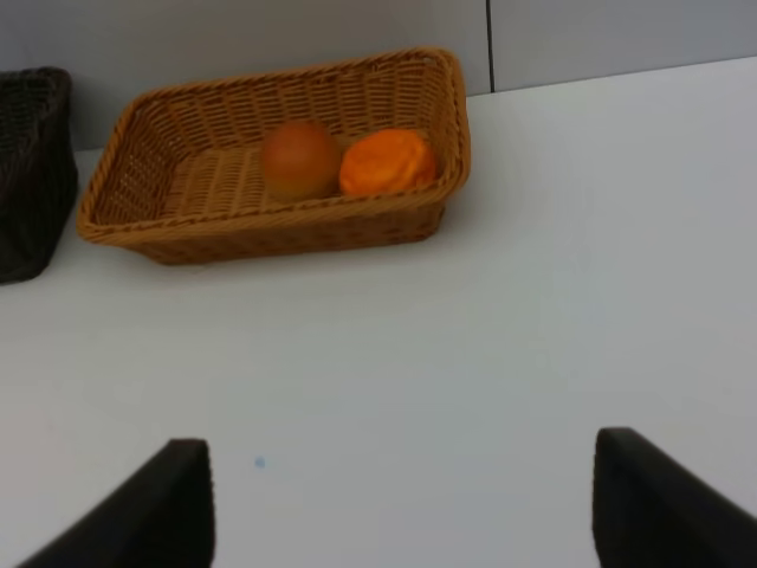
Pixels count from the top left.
**Under 24 inches from my fingertips to the fruit seen at (393, 160)? (yes/no)**
Yes

